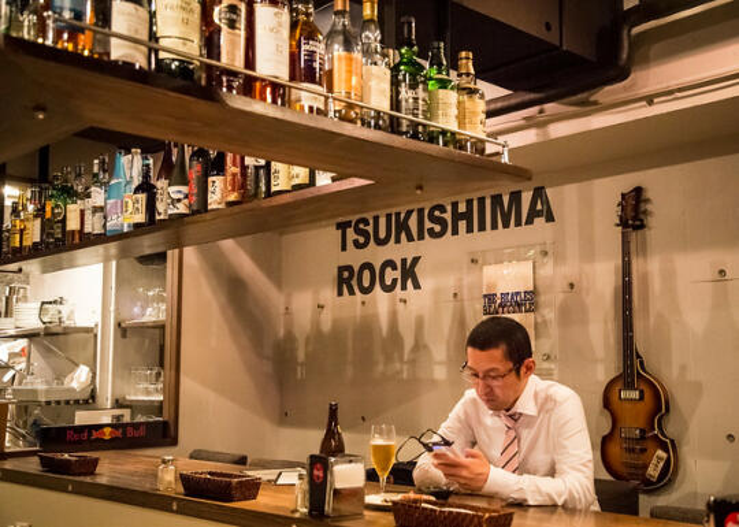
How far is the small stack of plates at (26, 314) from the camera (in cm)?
493.8
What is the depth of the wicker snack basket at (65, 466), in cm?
300.0
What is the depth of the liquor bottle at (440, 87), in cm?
236.9
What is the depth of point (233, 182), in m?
2.88
